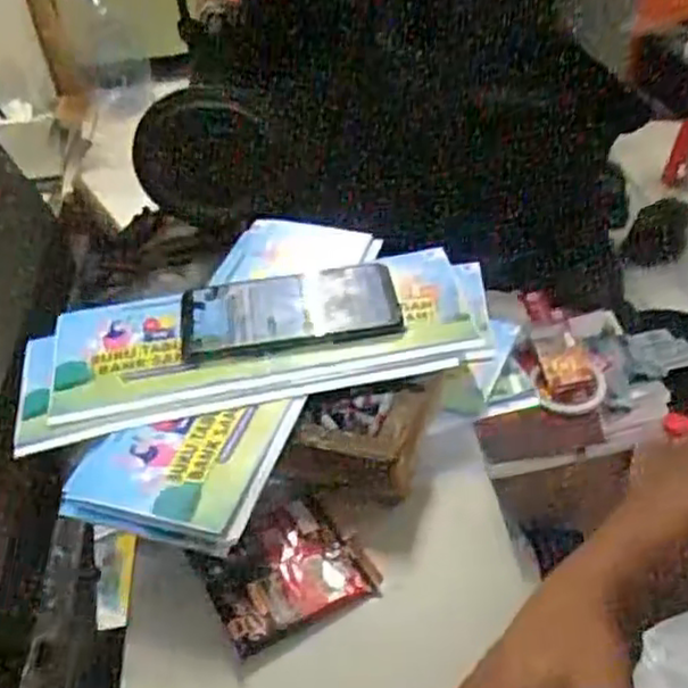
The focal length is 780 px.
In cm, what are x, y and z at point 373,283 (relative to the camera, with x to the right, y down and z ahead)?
(2.3, -4.6, 60.1)

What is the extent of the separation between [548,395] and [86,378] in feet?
2.064

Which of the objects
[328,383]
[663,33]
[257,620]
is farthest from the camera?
[663,33]

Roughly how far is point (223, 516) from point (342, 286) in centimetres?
21.9

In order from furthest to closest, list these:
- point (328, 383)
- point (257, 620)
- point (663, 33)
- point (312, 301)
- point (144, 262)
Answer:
point (144, 262)
point (663, 33)
point (312, 301)
point (328, 383)
point (257, 620)

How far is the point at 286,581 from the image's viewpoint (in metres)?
0.488

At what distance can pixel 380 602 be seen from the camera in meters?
0.484

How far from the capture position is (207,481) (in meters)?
0.489

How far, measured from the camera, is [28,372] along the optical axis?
58.1 cm

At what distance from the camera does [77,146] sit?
1402 mm

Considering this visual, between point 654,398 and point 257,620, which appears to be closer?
point 257,620

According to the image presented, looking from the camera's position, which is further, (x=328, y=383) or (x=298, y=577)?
(x=328, y=383)

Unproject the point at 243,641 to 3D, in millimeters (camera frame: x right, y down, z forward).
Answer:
(-59, 176, 460)

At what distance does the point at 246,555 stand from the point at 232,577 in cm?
1.8

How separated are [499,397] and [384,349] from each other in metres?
0.102

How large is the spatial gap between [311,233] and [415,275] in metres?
0.111

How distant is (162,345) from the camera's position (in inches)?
22.95

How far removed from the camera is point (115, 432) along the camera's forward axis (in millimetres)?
528

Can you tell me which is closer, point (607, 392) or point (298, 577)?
point (298, 577)

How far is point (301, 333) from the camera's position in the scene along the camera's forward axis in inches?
22.86

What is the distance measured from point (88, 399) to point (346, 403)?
0.183 m

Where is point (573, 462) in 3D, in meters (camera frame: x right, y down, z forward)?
(0.315, 0.162, 1.066)

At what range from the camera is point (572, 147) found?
1.068 meters
